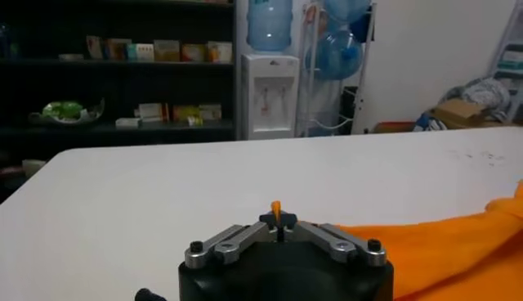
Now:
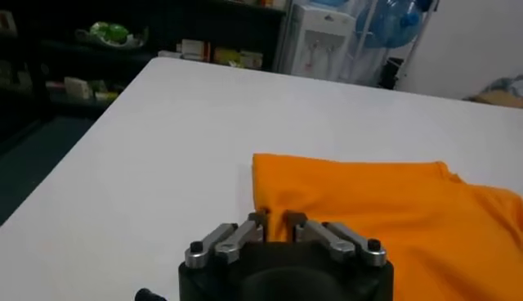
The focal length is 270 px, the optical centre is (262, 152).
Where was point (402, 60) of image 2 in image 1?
[356, 88]
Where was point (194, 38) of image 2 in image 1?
[150, 101]
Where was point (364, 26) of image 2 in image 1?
[310, 63]
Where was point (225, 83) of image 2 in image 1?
[129, 169]
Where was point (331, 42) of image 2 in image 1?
[281, 84]
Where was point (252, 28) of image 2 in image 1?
[207, 82]
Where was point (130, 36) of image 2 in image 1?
[84, 111]
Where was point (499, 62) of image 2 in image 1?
[447, 74]
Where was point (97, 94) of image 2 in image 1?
hidden
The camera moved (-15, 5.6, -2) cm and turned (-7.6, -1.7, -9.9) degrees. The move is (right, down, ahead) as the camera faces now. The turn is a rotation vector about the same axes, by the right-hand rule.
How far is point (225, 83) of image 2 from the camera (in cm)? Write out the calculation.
In image 1: (129, 169)
Lens distortion: small
With the camera's turn undone = (129, 169) rotated by (7.6, 1.7, 9.9) degrees = (140, 111)
Shift in x = 140 − 225 = -85 px
Pixels from centre = 140 − 262 = -122 px
Depth = (focal length × move right − pixels from centre × move ahead) ÷ shift = (270 × (-15) − (-122) × (-2)) ÷ (-85) = (-4050 − 244) ÷ (-85) = -4294 ÷ (-85) = 50.5 cm
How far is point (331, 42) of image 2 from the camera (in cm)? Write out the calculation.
In image 1: (281, 84)
Lens distortion: small
With the camera's turn undone = (281, 84) rotated by (7.6, 1.7, 9.9) degrees = (305, 50)
Shift in x = 305 − 331 = -26 px
Pixels from centre = 305 − 262 = 43 px
Depth = (focal length × move right − pixels from centre × move ahead) ÷ shift = (270 × (-15) − 43 × (-2)) ÷ (-26) = (-4050 − (-86)) ÷ (-26) = -3964 ÷ (-26) = 152.5 cm
